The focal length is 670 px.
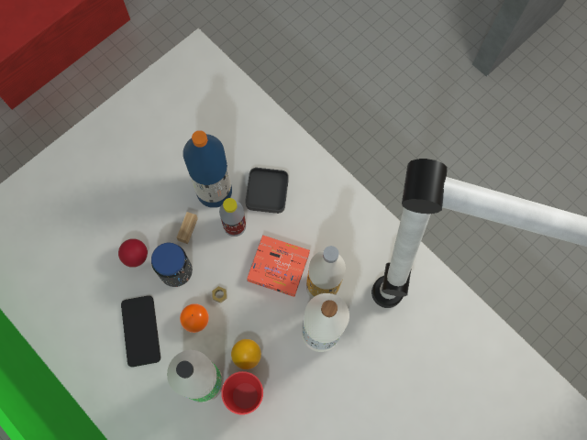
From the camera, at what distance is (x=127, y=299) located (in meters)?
1.557

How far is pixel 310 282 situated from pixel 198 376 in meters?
0.333

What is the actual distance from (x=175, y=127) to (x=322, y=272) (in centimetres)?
59.6

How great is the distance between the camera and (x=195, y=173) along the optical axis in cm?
143.3

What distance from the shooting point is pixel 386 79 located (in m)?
2.527

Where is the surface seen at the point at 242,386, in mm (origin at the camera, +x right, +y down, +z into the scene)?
(-114, 371, 1504)

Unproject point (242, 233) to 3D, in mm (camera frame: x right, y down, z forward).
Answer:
(-122, 32, 1616)

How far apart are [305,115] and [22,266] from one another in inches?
48.32

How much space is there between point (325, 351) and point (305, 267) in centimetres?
20.1

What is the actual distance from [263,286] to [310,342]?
0.641ft

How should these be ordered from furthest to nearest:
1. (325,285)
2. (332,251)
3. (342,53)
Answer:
(342,53), (325,285), (332,251)

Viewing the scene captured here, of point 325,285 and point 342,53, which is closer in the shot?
point 325,285

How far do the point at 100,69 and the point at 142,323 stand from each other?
1.326 metres

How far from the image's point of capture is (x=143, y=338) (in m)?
1.529

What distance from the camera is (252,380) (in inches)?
57.36

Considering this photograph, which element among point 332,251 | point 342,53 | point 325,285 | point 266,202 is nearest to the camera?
point 332,251

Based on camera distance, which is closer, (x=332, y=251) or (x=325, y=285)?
(x=332, y=251)

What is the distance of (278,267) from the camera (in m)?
1.563

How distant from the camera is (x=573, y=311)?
2.269 metres

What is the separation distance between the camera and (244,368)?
4.846ft

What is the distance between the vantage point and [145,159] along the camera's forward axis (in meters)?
1.672

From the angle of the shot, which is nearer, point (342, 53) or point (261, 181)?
point (261, 181)

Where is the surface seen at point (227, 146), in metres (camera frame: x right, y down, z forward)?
(-0.164, -0.185, 1.687)
